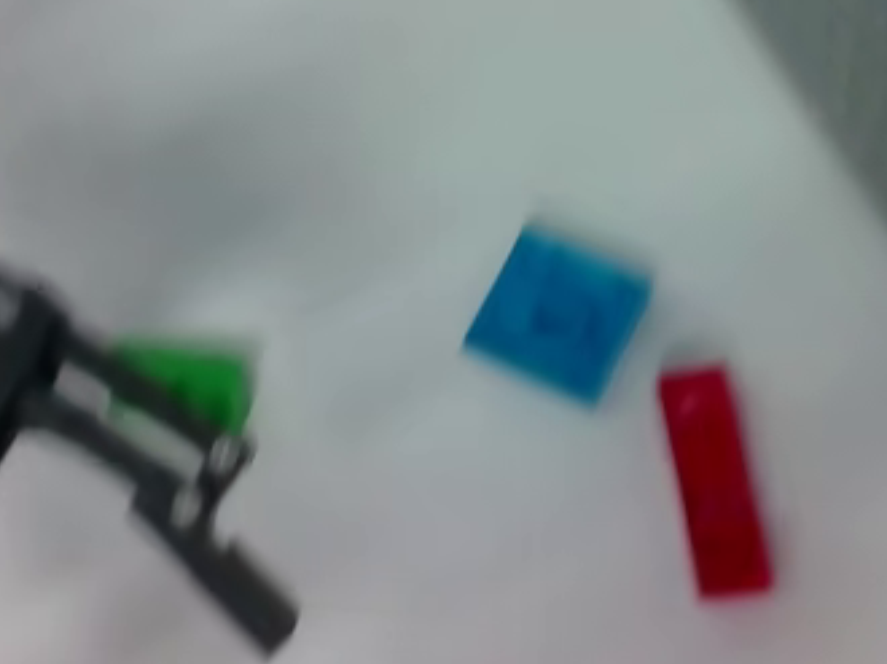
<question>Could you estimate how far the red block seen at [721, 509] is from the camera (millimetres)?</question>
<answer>340 mm</answer>
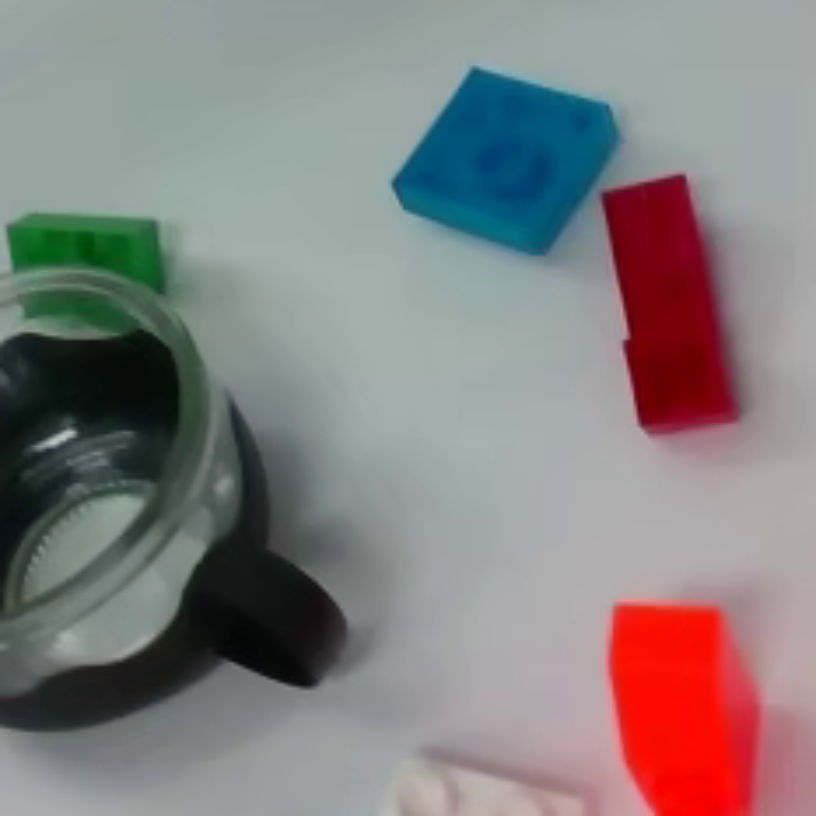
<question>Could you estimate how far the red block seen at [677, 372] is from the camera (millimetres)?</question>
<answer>365 mm</answer>
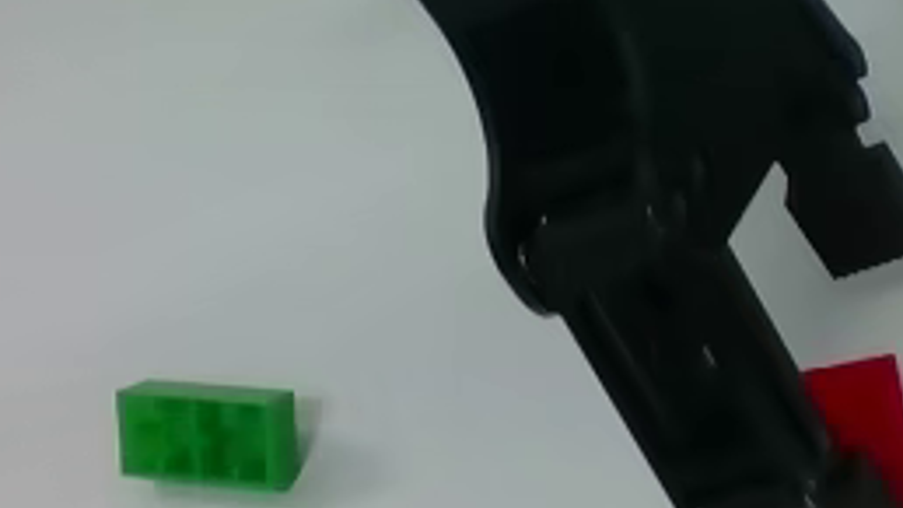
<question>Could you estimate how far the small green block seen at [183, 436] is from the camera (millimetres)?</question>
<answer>374 mm</answer>
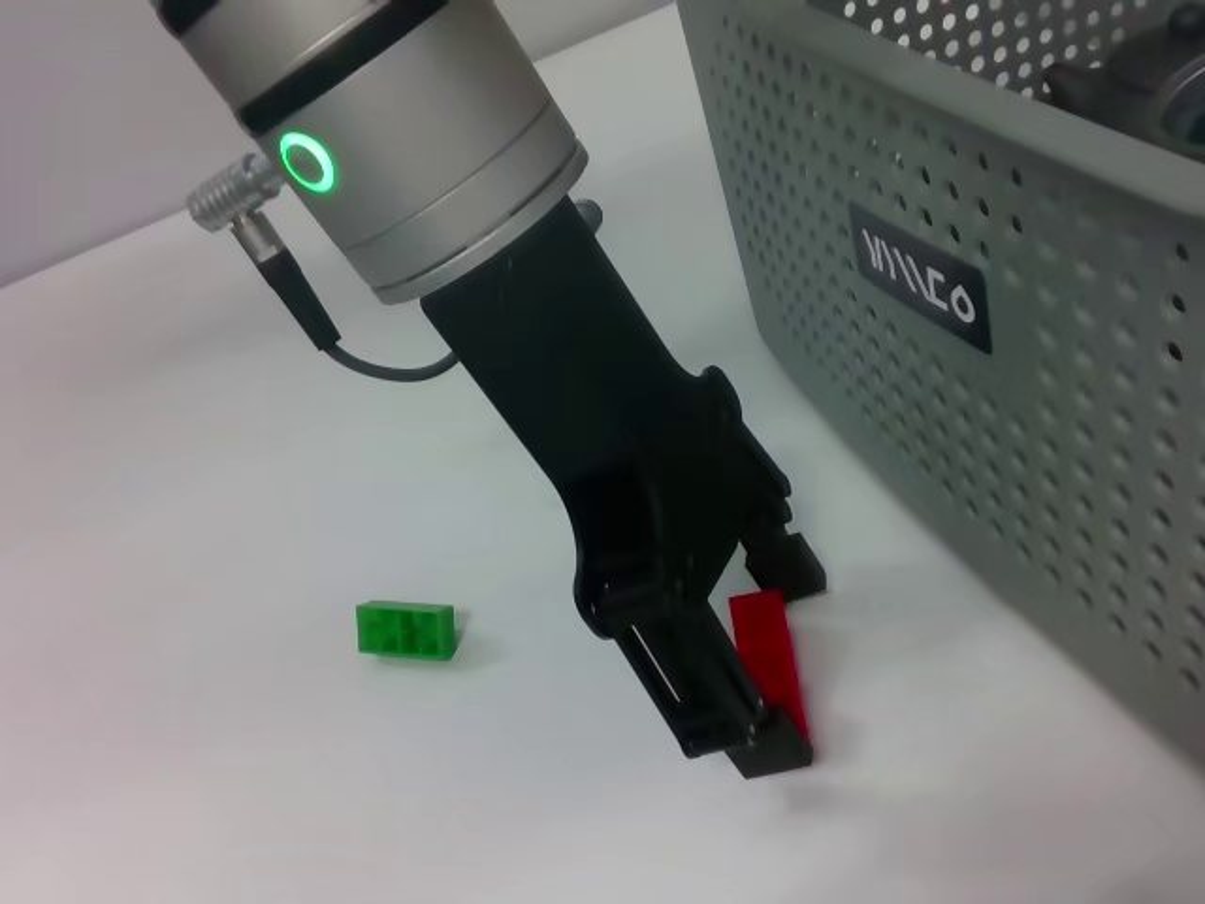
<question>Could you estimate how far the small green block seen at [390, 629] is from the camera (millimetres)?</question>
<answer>371 mm</answer>
